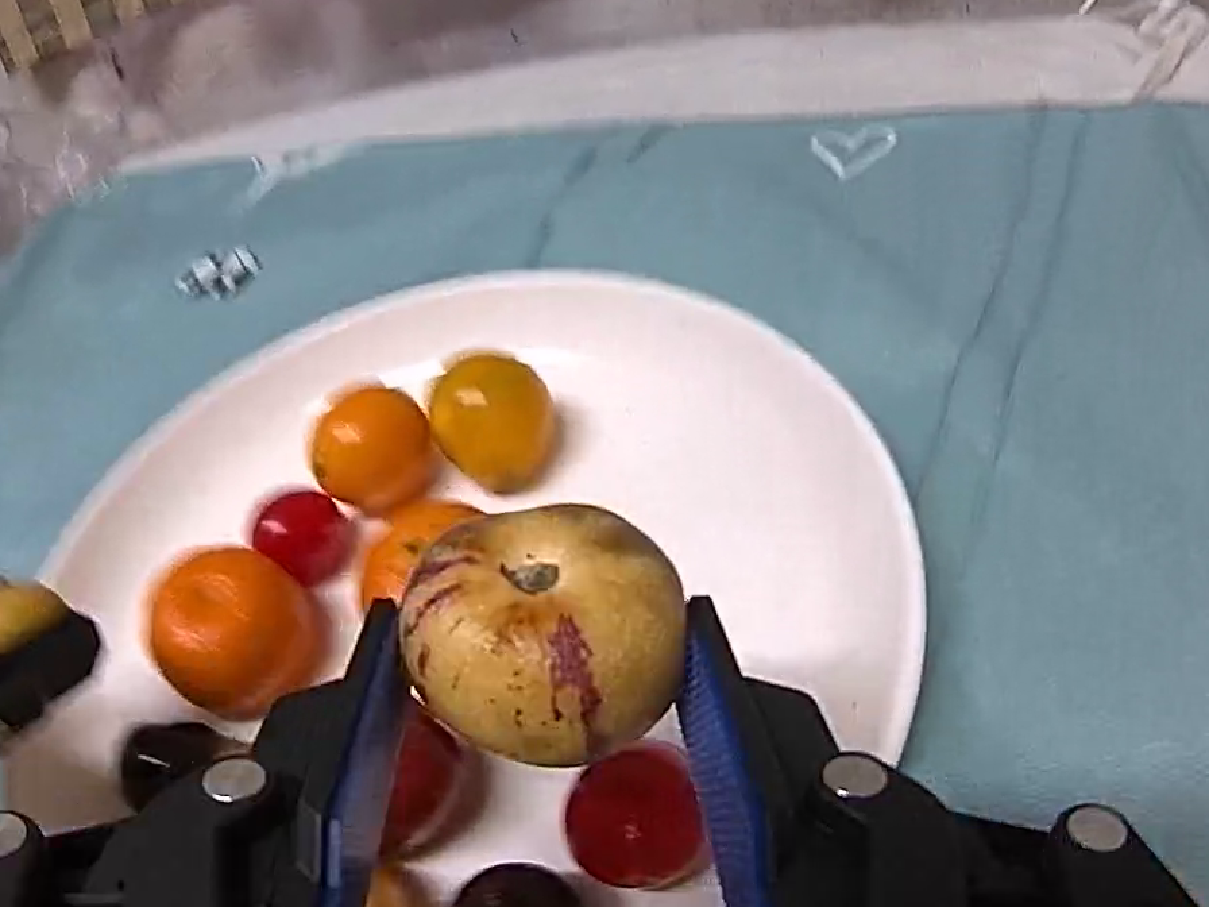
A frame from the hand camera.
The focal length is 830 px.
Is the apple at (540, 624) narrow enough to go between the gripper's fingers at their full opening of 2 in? yes
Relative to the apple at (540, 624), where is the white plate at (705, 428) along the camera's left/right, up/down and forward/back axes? right: 1.8 in / up: 0.9 in / forward: 5.4 in
